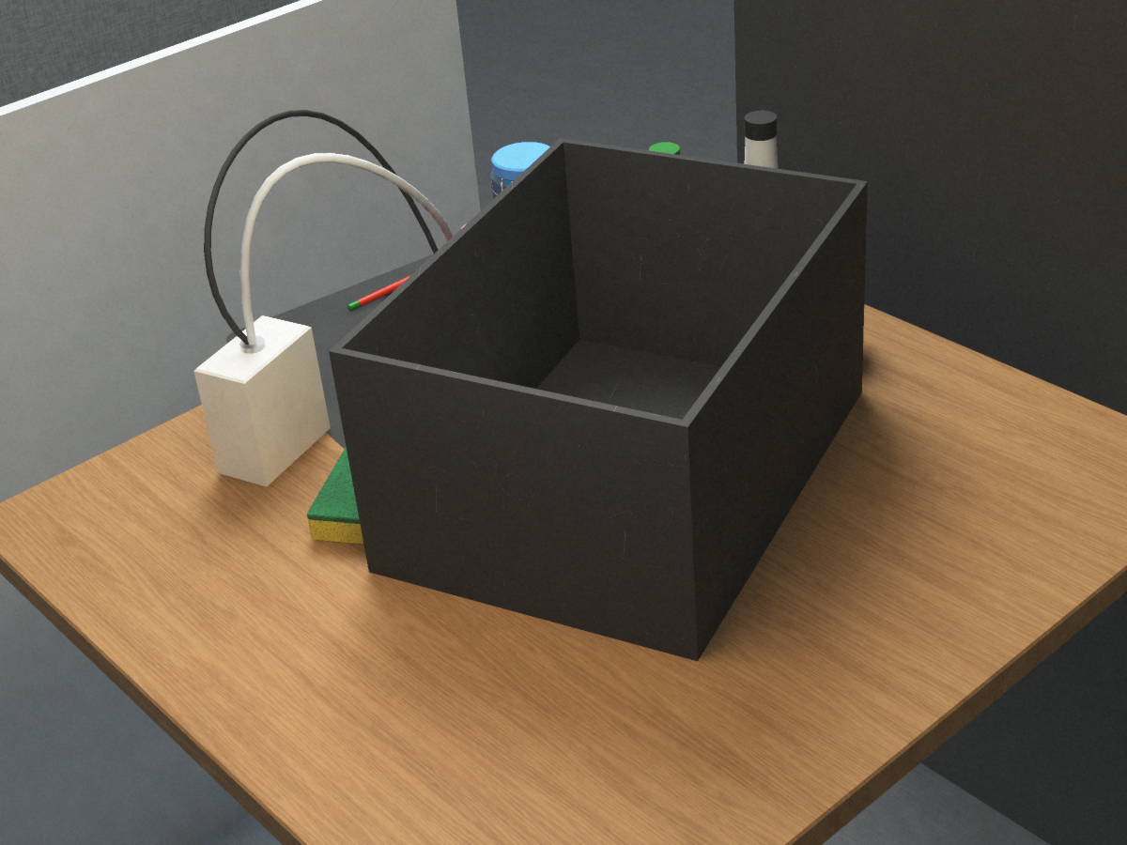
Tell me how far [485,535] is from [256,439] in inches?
11.11

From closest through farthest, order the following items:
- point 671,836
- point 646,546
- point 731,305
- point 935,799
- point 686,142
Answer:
point 671,836
point 646,546
point 731,305
point 935,799
point 686,142

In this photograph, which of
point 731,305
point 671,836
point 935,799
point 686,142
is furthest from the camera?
point 686,142

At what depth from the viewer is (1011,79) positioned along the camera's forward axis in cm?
172.9

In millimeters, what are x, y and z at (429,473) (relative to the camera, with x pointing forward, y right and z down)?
(1330, -105, 40)

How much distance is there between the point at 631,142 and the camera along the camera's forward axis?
13.354 feet

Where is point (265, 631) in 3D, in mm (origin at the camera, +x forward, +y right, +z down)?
(1377, -242, 170)

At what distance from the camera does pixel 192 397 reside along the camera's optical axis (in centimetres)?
202.0

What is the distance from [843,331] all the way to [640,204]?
0.763 feet

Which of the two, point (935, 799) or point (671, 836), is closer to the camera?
point (671, 836)

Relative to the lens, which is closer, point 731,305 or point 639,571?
point 639,571

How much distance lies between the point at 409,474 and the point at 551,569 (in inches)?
5.32

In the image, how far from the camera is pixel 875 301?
6.624ft

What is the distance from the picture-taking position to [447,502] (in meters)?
1.339

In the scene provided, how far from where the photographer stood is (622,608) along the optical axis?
1.314m

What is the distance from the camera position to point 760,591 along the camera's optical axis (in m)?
1.371

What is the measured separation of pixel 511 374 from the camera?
5.197 feet

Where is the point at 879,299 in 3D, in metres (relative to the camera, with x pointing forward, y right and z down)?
(2.012, 0.375, -0.147)

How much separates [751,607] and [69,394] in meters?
0.911

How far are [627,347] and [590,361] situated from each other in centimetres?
4.3

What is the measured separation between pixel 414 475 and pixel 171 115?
0.711 meters

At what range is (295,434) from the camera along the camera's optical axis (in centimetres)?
156.3

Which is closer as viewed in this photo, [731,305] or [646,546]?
[646,546]
